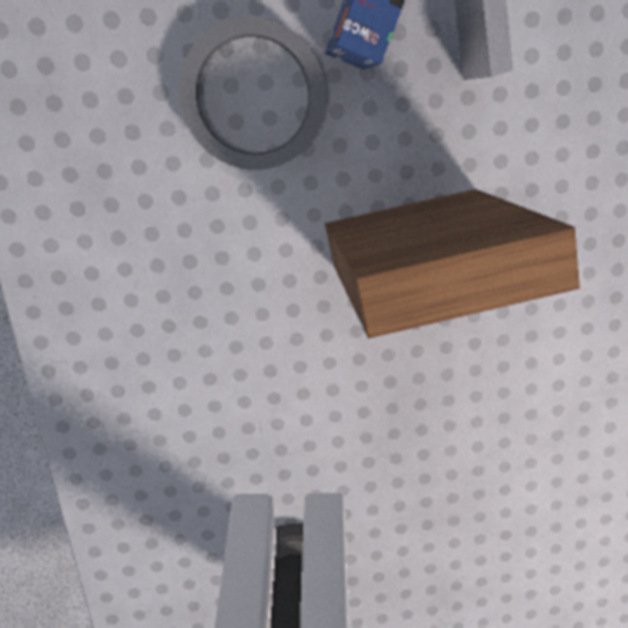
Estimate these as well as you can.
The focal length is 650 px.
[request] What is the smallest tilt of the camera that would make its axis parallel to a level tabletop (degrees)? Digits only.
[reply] 71
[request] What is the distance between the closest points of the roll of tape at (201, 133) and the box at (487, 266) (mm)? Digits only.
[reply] 54
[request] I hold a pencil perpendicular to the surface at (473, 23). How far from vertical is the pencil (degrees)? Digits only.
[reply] 90
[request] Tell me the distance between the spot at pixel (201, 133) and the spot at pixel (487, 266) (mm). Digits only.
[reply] 215
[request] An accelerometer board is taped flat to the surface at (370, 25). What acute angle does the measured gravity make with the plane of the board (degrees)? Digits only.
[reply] 90
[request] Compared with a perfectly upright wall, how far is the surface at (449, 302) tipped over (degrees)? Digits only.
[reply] 90
